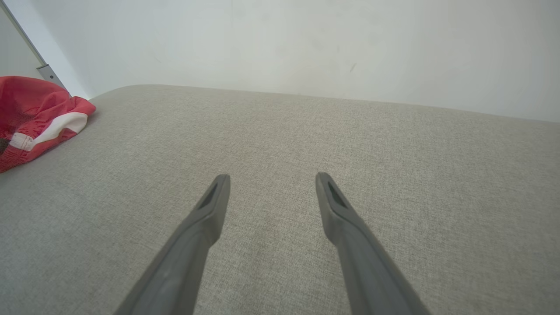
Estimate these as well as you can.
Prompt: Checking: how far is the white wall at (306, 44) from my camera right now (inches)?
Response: It's 17.7in away.

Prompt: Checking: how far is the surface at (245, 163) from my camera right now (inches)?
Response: It's 8.6in away.

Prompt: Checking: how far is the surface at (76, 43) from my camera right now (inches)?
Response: It's 29.5in away.

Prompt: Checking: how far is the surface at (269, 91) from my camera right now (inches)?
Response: It's 22.0in away.

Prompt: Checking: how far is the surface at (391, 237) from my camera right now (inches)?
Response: It's 5.8in away.

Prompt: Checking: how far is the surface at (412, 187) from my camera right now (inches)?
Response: It's 7.0in away.

